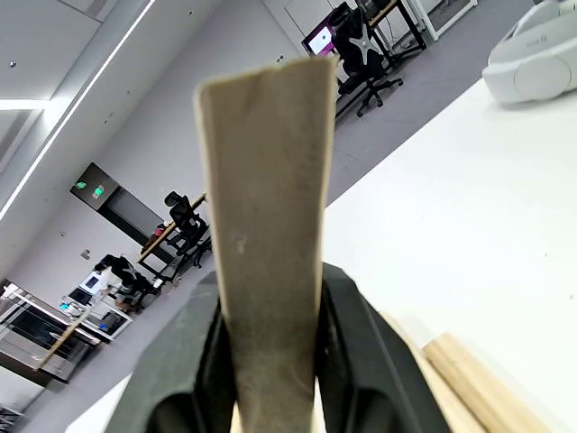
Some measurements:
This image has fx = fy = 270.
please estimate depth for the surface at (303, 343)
6.8 centimeters

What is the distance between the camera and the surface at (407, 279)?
26.6 centimeters

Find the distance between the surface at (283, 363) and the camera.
7.0 centimeters

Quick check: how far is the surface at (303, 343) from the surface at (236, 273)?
2.5 centimeters

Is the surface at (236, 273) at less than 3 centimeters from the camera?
No

